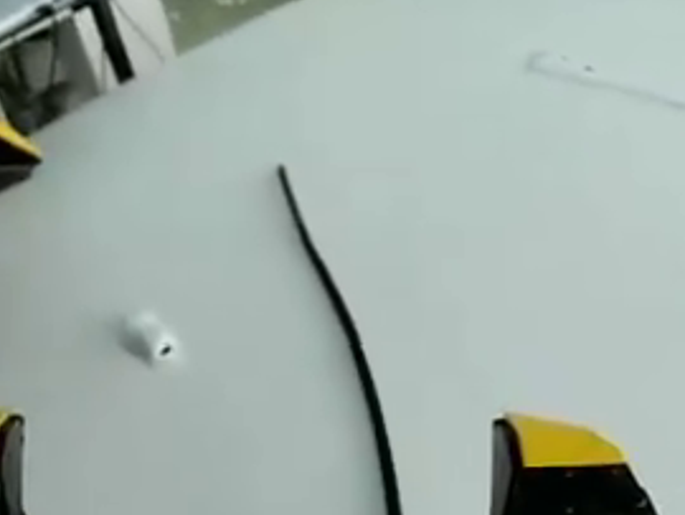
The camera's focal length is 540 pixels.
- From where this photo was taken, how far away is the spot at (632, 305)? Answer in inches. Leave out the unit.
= 11
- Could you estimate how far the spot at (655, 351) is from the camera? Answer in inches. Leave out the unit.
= 10
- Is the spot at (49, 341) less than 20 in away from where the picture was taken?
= Yes
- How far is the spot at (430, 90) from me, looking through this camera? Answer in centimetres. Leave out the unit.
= 51
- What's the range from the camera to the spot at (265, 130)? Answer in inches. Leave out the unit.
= 19
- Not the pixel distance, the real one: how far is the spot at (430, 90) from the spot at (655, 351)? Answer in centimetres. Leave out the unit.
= 35
